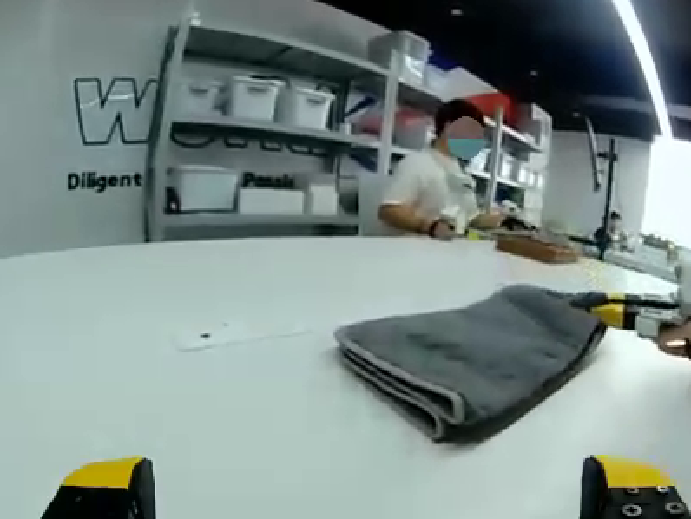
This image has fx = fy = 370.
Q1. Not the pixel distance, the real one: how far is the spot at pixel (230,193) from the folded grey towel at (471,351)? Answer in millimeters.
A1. 2164 mm

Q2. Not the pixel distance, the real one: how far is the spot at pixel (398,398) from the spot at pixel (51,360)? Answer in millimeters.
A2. 306 mm

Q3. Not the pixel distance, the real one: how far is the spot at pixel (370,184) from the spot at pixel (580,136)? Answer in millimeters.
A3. 5354 mm

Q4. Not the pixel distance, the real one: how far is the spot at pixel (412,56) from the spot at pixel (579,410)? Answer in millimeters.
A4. 2968 mm

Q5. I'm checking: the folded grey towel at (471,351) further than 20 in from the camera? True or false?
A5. false

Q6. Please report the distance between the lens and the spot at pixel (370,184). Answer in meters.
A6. 1.761 m

